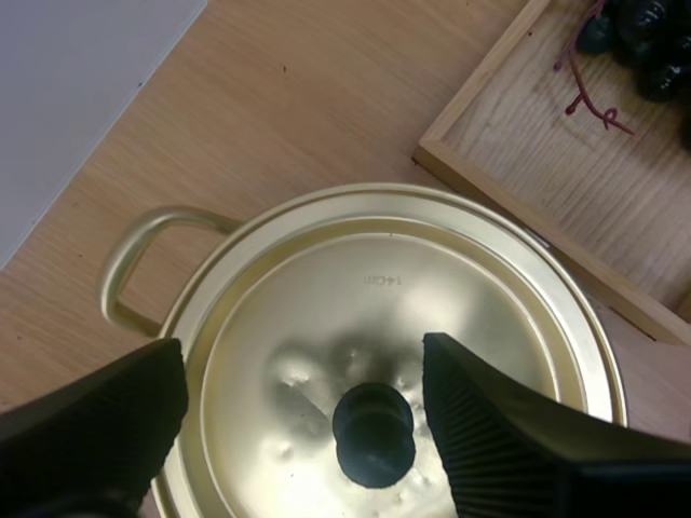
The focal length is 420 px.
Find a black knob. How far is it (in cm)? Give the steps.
Pixel: (373, 416)
Endpoints: (370, 383), (377, 488)
Span in the image = √((377 − 370)² + (488 − 383)²) = 105 px
True span ≈ 3.3 cm
Depth = focal length × true span / span in the image = 420 × 3.3 / 105 = 13.2 cm
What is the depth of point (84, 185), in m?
0.236
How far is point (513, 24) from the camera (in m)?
0.205
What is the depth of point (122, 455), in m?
0.086
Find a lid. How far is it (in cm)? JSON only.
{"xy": [315, 304], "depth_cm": 15.6}
